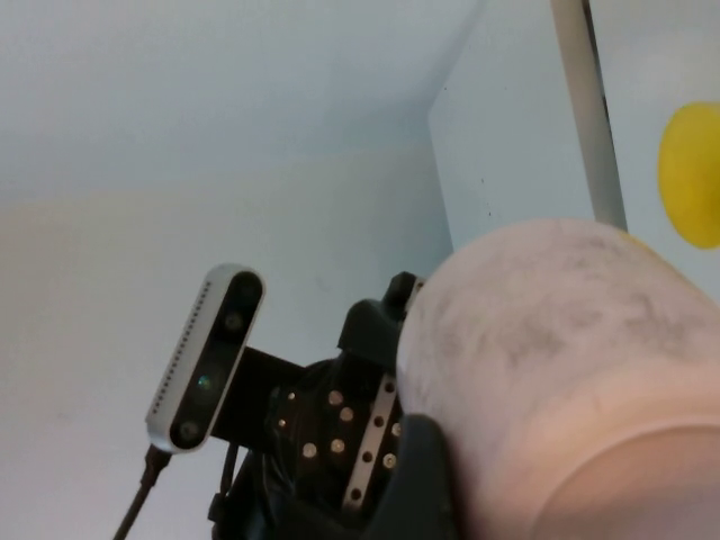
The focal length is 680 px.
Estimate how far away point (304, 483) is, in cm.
27.8
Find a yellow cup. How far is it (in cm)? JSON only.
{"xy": [689, 163], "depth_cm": 38.3}
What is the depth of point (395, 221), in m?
1.443
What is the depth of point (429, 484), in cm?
9.1
